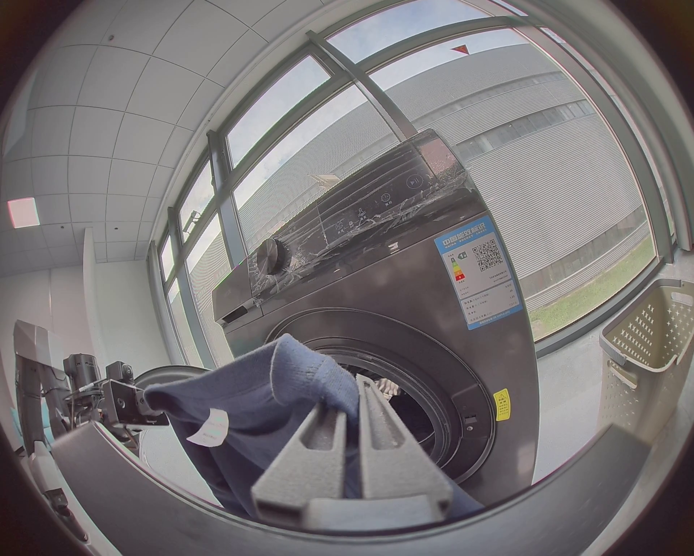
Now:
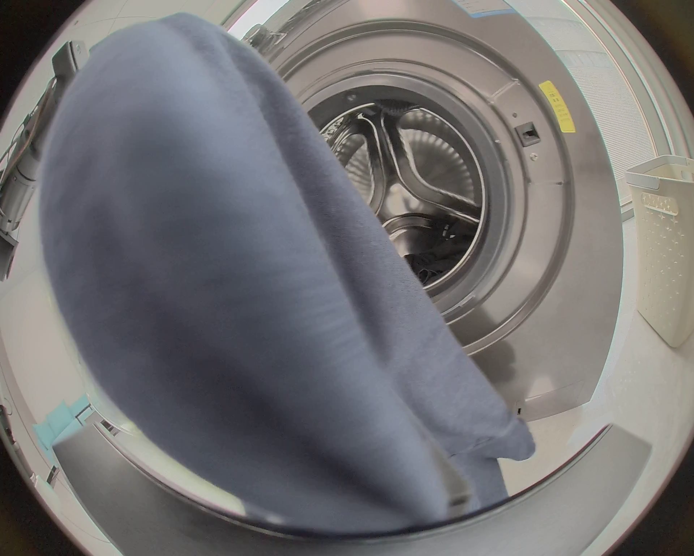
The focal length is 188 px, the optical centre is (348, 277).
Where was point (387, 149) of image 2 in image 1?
hidden
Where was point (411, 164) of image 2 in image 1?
hidden
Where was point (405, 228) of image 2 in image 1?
hidden
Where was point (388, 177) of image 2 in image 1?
hidden
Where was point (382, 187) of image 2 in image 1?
hidden
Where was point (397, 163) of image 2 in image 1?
hidden
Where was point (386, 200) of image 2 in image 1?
hidden
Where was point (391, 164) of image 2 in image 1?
hidden
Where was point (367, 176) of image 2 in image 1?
hidden
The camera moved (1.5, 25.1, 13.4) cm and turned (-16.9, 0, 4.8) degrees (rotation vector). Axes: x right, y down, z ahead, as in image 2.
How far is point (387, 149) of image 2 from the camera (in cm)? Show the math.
Same point in image 1: hidden, so can't triangulate
Depth by eye ≈ 39.9 cm
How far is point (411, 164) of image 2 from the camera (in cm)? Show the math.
Same point in image 1: hidden, so can't triangulate
Depth by eye ≈ 38.9 cm
